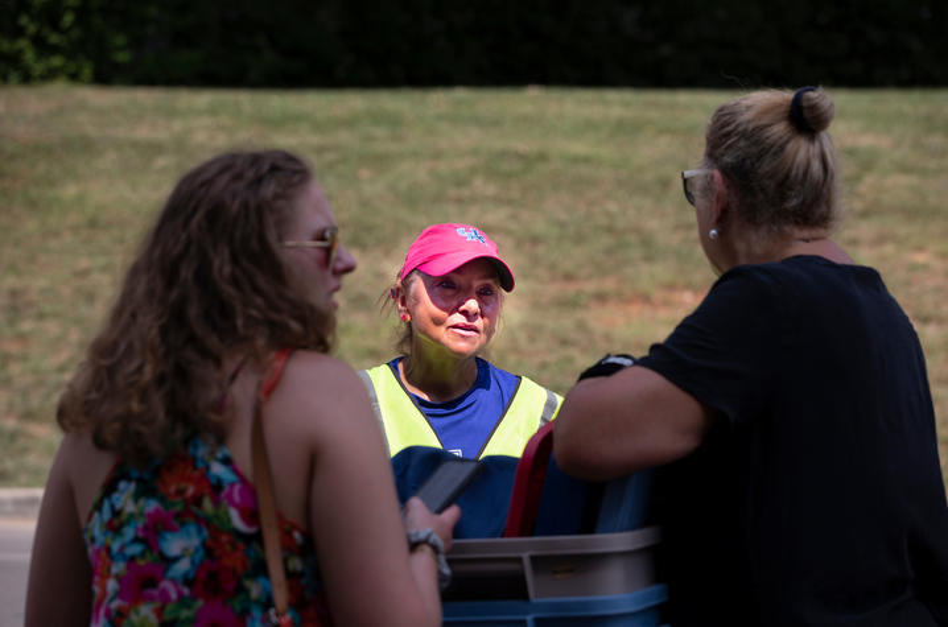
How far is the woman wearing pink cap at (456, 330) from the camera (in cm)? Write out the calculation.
Edge pixels: (460, 224), (460, 456)
Real span: about 31.7 cm
Span in the image = 456 - 224 = 232 px
Focal length: about 3430 px
Depth = focal length * real span / span in the image = 3430 * 31.7 / 232 = 468.7 cm
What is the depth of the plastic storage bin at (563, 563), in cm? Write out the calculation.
Edge pixels: (452, 574), (654, 562)
Real span: about 22.9 cm
Span in the image = sqrt((654 - 452)^2 + (574 - 562)^2) = 202 px
Depth = focal length * real span / span in the image = 3430 * 22.9 / 202 = 388.8 cm
